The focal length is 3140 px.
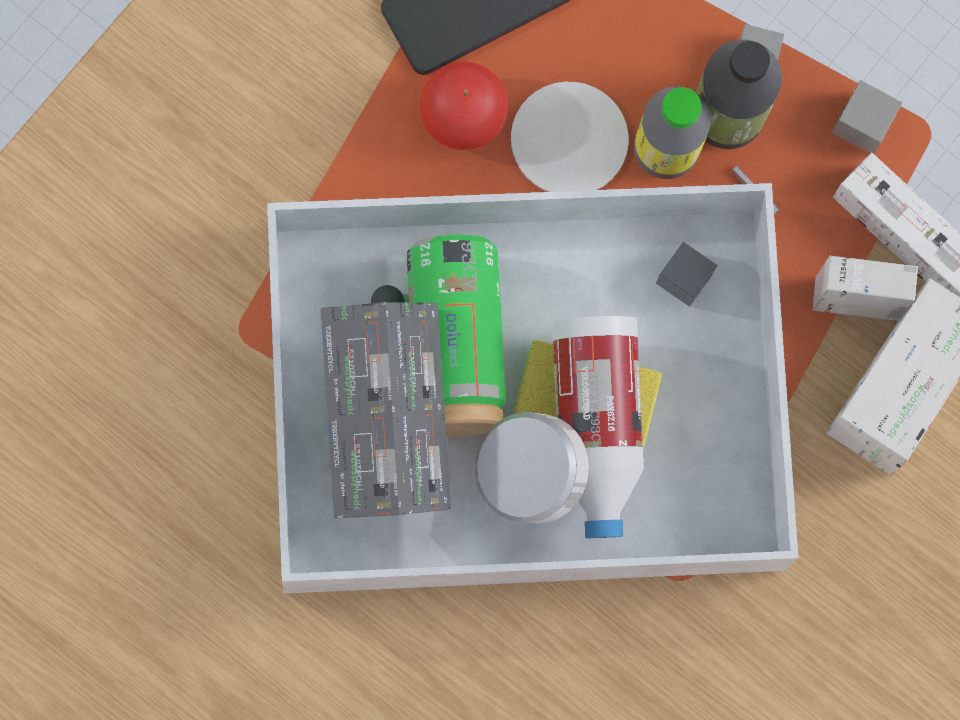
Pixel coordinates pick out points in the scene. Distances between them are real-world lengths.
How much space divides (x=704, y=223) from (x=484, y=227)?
179 millimetres

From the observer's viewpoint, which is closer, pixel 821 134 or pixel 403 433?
pixel 403 433

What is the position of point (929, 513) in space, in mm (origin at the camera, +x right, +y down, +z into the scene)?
(361, 123, 2526)

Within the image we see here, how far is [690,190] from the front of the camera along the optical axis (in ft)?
8.176

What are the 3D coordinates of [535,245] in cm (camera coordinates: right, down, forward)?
(4.5, -9.3, 255.2)

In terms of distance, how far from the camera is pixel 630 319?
2.460 m

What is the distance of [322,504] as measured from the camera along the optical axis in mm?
2503

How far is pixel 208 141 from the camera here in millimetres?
2563

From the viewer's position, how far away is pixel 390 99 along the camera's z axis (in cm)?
257.5

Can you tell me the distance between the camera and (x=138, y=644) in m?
2.480

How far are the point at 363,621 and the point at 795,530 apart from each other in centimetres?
34.9

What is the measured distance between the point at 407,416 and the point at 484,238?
0.179 metres

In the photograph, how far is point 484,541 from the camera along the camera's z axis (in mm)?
2503

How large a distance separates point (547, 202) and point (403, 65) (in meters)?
0.185

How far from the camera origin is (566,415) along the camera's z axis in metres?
2.451
